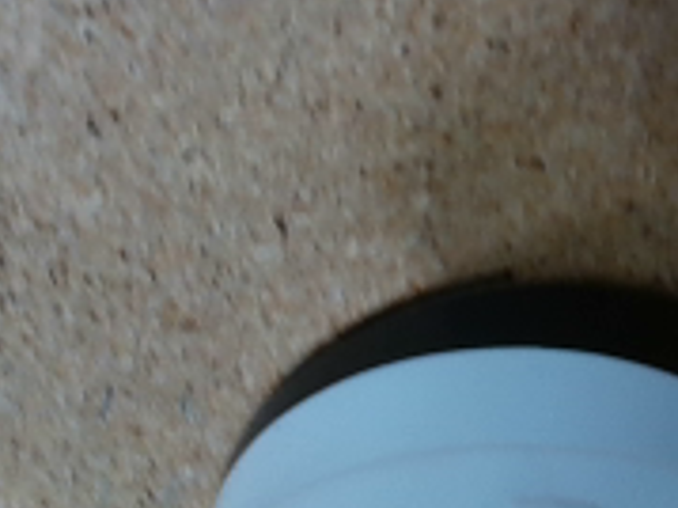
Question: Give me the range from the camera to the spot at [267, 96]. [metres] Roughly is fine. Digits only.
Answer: 0.18

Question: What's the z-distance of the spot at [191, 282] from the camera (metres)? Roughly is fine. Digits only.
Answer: 0.20

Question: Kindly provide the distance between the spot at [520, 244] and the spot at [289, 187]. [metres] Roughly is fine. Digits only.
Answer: 0.04

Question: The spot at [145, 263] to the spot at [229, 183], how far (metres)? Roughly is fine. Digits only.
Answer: 0.02

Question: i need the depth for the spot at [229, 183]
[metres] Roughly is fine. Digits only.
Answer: 0.18

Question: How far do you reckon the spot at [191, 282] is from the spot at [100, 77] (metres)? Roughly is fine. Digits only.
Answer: 0.04

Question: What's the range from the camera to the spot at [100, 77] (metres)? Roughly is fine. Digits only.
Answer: 0.17

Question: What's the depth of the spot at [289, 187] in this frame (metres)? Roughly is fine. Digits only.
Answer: 0.18

